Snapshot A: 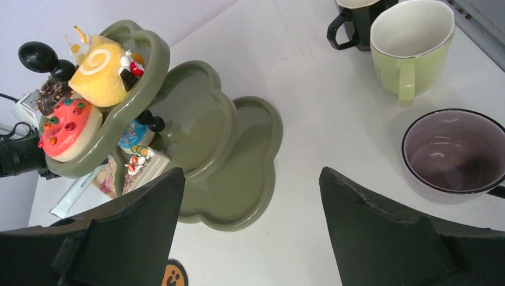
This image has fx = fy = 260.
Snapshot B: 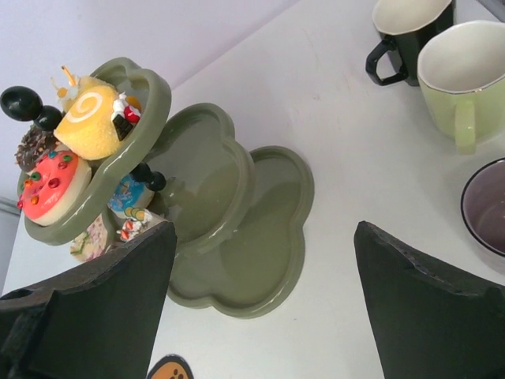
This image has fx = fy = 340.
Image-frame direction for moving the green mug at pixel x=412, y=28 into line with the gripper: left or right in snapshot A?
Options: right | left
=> left
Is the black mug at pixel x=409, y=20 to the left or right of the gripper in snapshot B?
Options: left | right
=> right
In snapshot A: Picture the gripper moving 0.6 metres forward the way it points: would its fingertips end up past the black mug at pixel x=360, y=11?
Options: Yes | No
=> Yes
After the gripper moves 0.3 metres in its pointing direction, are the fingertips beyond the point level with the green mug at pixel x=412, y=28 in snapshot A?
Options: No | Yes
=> Yes
